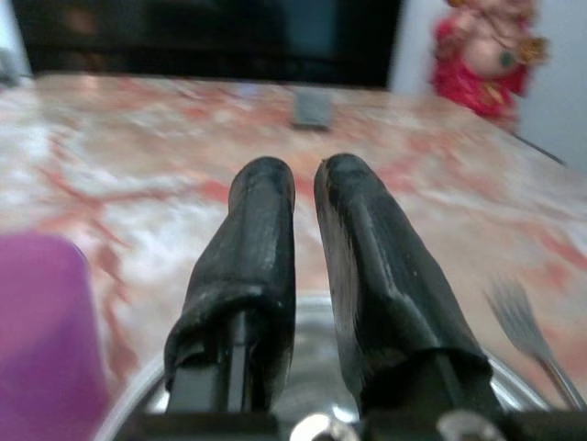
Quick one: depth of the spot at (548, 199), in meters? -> 0.425 meters
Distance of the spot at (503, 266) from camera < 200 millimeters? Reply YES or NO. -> NO
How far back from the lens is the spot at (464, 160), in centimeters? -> 51.6 centimeters
